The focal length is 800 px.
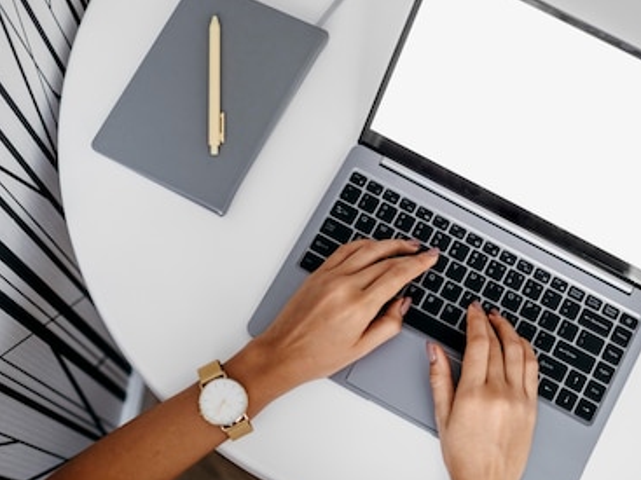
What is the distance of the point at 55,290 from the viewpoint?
1078mm

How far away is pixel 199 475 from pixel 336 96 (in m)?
0.85

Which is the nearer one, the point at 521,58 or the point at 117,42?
the point at 521,58

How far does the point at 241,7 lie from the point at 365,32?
145mm

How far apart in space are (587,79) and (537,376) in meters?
0.29

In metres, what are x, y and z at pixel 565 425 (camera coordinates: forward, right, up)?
(0.79, 0.25, -0.19)

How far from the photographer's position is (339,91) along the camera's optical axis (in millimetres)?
907

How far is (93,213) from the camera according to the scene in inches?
34.6

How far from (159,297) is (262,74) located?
0.89 feet

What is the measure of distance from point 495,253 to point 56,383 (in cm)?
66

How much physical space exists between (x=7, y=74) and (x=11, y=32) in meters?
0.04

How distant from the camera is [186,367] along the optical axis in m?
0.85

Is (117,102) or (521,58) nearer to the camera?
(521,58)

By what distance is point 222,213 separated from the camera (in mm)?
869

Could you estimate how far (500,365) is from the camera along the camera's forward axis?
2.57ft

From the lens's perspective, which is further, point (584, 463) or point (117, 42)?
point (117, 42)

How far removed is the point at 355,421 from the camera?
0.82 meters

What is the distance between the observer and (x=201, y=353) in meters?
0.85

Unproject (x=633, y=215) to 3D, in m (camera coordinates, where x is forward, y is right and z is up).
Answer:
(0.78, 0.31, 0.02)

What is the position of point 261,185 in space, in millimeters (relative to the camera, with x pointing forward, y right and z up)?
(882, -65, 60)

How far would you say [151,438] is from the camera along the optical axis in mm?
818
